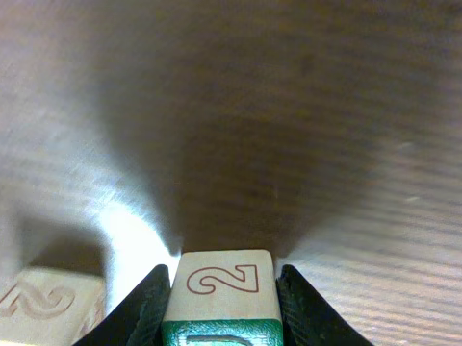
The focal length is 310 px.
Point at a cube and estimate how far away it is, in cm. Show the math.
Position in the image: (222, 310)
Edge pixels: (169, 298), (277, 297)
Apparent span = √((277 − 169)² + (298 − 297)²) = 108 px
True span ≈ 2.8 cm
Depth = focal length × true span / apparent span = 310 × 2.8 / 108 = 8.0 cm
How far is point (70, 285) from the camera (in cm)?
10.3
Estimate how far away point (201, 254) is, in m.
0.10
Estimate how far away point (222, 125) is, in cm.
8.9
